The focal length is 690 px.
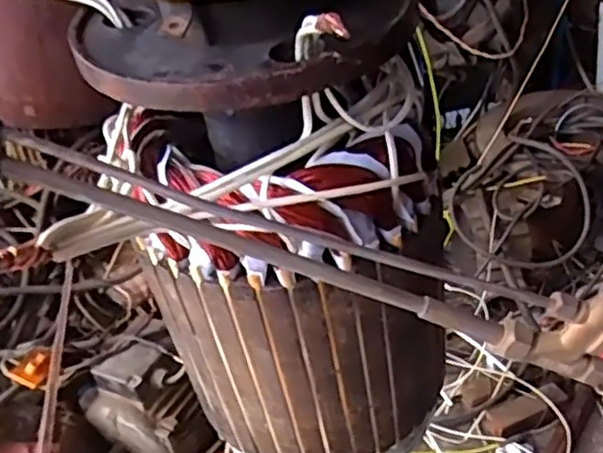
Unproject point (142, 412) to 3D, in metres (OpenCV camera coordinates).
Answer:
(-0.221, 0.265, 0.970)

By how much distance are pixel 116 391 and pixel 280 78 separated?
711 millimetres

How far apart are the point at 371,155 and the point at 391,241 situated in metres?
0.06

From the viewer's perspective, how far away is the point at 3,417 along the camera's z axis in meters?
0.95

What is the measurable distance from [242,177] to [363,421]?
23.0 cm

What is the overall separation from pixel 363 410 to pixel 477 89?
3.138ft

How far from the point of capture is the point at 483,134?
4.161 feet

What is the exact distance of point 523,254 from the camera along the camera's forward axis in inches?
46.11

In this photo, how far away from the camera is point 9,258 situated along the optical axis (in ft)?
1.15

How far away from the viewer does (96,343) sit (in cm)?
105.0

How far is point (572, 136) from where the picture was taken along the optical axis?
1.24m

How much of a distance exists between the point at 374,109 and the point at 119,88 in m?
0.15

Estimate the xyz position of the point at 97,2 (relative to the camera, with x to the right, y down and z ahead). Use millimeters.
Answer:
(-125, -137, 481)

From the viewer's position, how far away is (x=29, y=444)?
0.92 m

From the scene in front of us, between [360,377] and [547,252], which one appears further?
[547,252]

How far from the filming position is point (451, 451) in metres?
1.00

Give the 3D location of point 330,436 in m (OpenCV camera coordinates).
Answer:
(0.024, 0.172, 0.541)

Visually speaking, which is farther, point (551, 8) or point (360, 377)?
point (551, 8)

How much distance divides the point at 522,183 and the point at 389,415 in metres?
0.73

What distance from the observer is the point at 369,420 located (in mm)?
539
